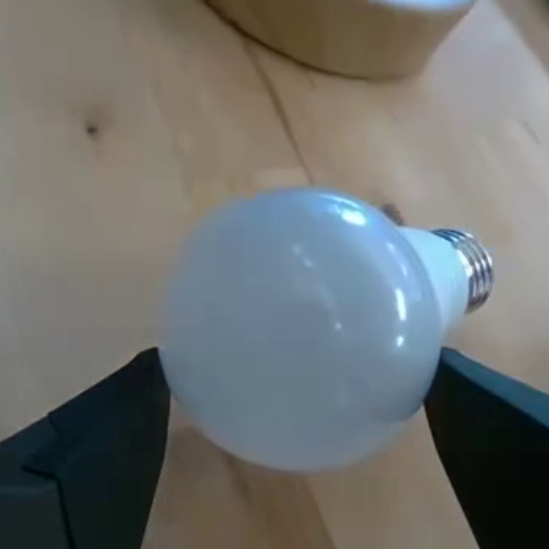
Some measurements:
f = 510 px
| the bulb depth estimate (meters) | 0.086 |
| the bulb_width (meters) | 0.050 |
